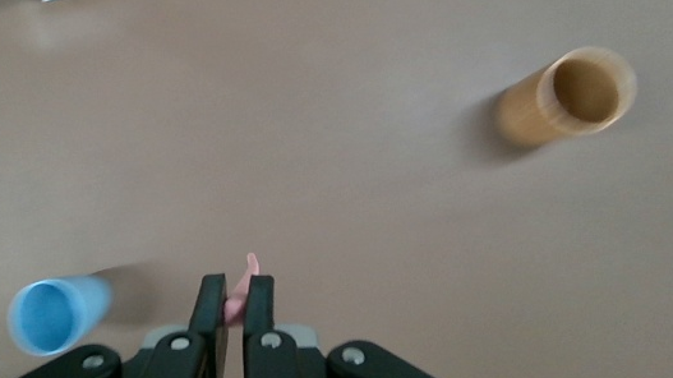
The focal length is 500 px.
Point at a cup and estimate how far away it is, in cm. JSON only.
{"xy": [575, 97], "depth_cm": 56.7}
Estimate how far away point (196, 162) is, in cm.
64.2
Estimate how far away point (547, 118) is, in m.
0.501
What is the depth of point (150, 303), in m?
0.625
